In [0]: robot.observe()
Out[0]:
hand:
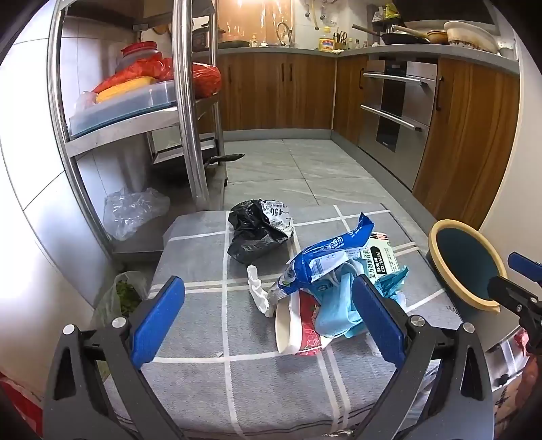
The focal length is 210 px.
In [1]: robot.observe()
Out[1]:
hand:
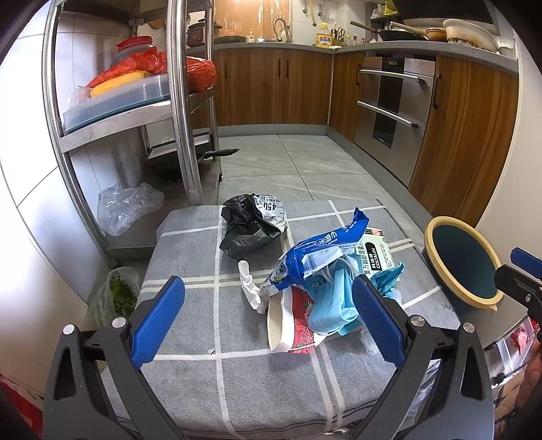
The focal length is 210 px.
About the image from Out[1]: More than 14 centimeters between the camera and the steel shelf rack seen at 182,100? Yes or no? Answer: Yes
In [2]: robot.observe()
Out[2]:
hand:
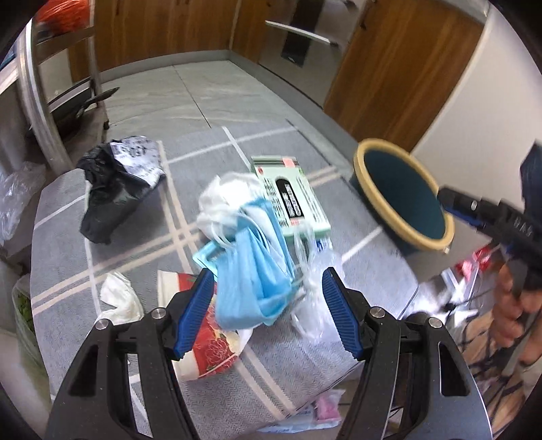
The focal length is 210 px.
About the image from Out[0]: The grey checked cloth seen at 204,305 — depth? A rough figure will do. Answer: Approx. 28 centimeters
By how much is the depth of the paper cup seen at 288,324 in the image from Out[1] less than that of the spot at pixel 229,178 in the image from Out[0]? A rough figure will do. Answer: 89 centimeters
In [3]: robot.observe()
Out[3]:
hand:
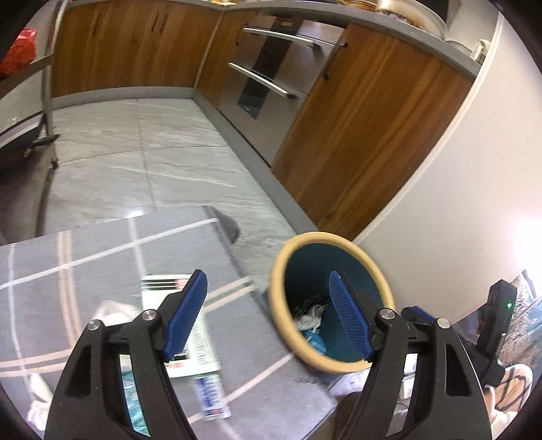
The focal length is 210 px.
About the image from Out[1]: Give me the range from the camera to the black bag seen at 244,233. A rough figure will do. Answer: Approx. 33 centimeters
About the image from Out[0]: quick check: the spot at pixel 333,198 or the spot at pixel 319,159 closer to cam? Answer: The spot at pixel 333,198
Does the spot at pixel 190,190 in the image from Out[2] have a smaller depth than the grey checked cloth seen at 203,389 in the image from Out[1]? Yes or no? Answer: No
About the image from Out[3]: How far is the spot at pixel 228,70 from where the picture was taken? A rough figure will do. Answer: Approx. 90 centimeters
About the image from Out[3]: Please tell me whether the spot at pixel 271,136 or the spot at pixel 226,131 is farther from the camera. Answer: The spot at pixel 226,131
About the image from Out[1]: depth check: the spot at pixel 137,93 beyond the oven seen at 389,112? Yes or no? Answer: No
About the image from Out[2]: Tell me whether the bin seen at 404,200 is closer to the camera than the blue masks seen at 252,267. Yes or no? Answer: No
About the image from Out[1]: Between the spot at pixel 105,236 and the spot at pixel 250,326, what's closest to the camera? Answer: The spot at pixel 250,326
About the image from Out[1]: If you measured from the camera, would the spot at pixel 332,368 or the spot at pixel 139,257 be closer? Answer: The spot at pixel 332,368
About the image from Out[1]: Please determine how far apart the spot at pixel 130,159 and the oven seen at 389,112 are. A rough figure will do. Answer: Approx. 123 centimeters
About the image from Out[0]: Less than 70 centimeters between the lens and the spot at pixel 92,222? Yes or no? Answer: Yes
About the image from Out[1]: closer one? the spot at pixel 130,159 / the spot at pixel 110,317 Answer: The spot at pixel 110,317
